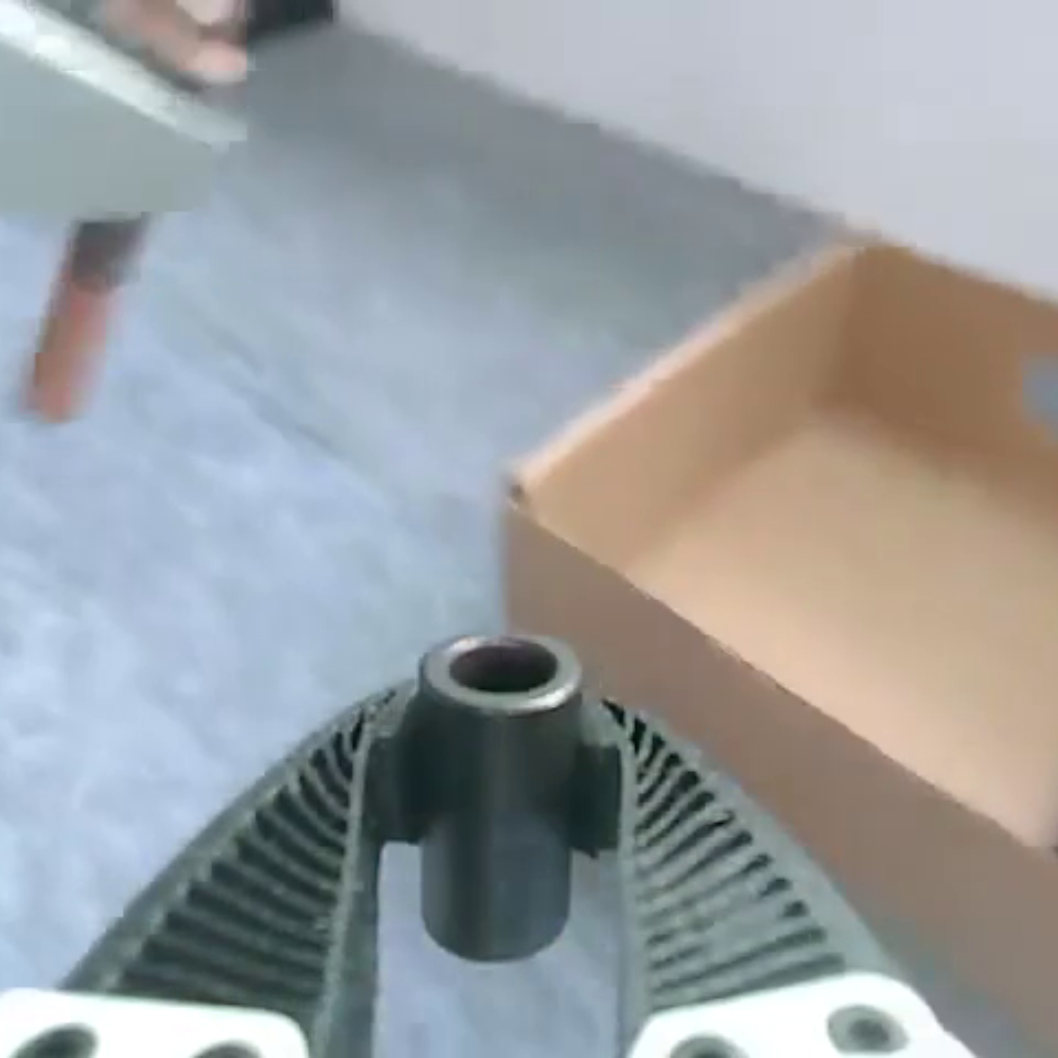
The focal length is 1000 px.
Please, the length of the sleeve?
I'd guess 35 mm.
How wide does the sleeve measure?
Approximately 19 mm.
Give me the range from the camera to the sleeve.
Depth: 107 mm.
